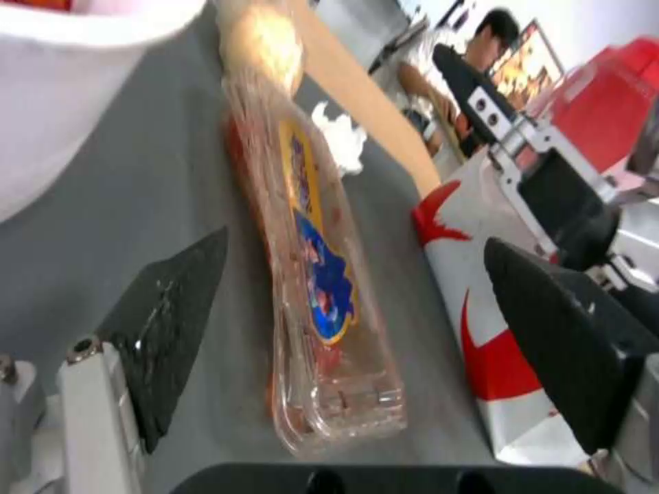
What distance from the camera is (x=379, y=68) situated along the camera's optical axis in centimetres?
212.3

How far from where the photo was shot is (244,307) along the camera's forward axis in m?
0.194

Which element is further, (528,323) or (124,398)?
(528,323)

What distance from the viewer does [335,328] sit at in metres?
0.183

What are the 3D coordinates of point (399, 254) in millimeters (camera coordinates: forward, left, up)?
(394, -84, -7)

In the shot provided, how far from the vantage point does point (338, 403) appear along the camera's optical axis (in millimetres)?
162

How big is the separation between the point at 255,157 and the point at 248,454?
11.9 cm

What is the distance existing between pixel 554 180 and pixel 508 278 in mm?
97

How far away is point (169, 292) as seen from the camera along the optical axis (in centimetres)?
8.8

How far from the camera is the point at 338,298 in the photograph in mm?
195

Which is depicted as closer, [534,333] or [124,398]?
[124,398]

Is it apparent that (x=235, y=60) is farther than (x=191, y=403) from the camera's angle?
Yes

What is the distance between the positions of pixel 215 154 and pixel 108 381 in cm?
18.2

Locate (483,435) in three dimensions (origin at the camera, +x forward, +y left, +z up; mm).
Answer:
(342, -160, -145)

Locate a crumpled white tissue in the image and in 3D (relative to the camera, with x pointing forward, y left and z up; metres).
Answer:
(340,138), at (0.351, -0.012, 0.086)

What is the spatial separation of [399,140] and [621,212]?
547mm

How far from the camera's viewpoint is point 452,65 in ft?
0.666

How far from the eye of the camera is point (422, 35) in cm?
199.9
